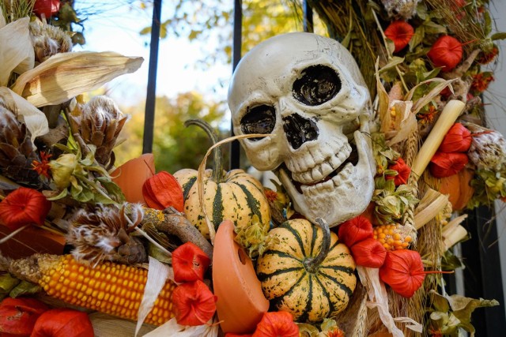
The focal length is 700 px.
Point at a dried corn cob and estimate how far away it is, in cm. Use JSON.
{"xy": [96, 286], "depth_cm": 62.4}
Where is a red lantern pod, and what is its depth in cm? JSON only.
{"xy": [403, 271], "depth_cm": 71.7}
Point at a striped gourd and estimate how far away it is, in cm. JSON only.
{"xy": [221, 192], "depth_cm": 72.4}
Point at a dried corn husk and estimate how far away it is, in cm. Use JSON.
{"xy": [71, 75], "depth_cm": 67.4}
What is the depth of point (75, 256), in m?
0.61
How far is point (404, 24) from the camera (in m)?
0.86
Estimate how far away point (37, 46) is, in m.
0.68
